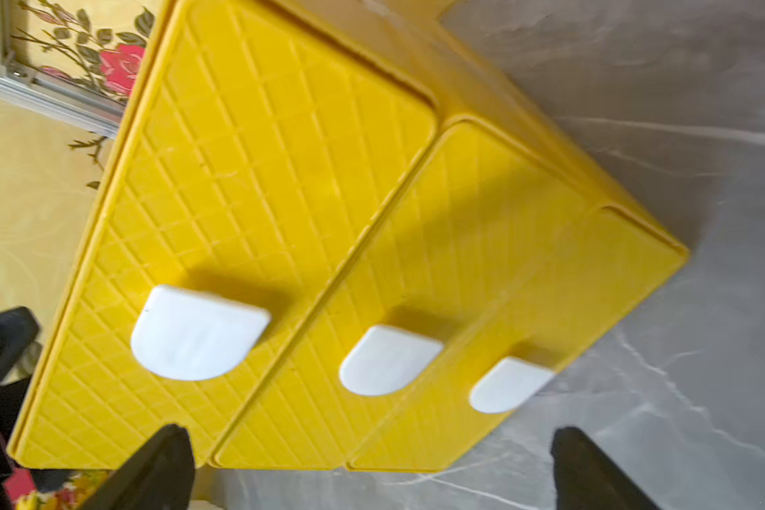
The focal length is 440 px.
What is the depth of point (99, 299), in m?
0.140
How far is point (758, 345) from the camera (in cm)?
17.2
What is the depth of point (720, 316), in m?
0.184
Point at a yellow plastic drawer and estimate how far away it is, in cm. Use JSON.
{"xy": [608, 264], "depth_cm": 17.6}
